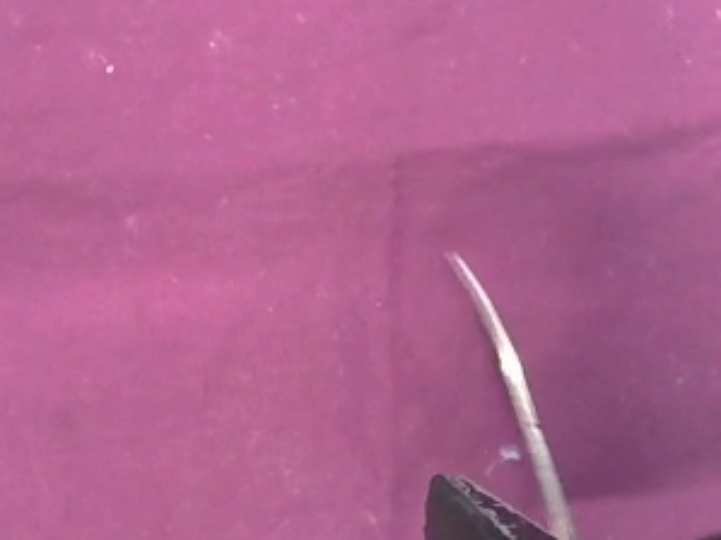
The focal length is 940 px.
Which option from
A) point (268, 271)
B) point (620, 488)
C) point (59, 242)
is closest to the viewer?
point (59, 242)

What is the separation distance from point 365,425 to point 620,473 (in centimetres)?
10.1

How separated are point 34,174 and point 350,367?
0.12m

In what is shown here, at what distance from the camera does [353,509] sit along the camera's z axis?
0.32 m

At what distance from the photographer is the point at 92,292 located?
0.937ft

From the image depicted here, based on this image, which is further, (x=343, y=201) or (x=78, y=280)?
(x=343, y=201)

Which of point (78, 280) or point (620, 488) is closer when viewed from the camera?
point (78, 280)

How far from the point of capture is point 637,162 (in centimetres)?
33.8

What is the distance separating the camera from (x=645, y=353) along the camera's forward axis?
349 millimetres

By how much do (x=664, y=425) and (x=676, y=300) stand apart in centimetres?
4.6

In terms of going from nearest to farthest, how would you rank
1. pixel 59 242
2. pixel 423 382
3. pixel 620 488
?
pixel 59 242
pixel 423 382
pixel 620 488

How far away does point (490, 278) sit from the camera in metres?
0.33

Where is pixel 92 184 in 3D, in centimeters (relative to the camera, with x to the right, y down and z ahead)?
(-8.2, -2.6, 28.2)

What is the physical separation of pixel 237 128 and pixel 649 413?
0.18 metres

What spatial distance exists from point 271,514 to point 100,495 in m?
0.06

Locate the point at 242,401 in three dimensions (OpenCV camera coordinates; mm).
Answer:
(-39, 43, 305)

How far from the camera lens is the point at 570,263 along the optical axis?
0.34 metres

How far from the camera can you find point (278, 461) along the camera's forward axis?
311 millimetres

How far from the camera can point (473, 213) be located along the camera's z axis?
32.2cm

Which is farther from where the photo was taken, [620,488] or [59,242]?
[620,488]

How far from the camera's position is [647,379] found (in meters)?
0.35

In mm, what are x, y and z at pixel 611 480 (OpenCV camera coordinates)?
(90, 77, 352)

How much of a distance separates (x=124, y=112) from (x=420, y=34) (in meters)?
0.10
